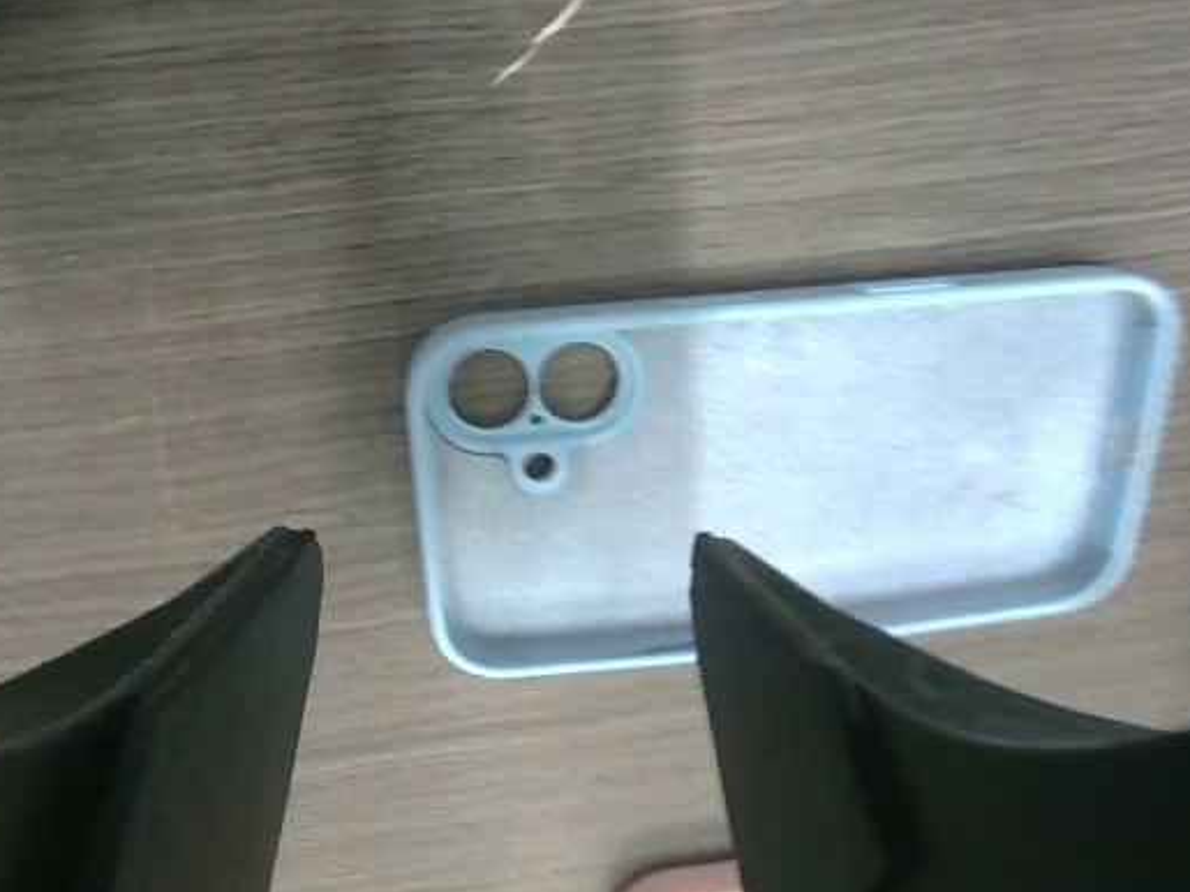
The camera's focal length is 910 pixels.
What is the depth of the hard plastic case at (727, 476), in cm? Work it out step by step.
True span ≈ 16.3 cm
Edge pixels: (416, 502), (1158, 441)
Span in pixels = √((1158 - 416)² + (502 - 441)²) = 745 px
Distance from the camera = focal length · true span / span in pixels = 910 · 16.3 / 745 = 19.9 cm
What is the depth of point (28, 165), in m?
0.16
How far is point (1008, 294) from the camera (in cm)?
18.0
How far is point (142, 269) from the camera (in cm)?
16.4
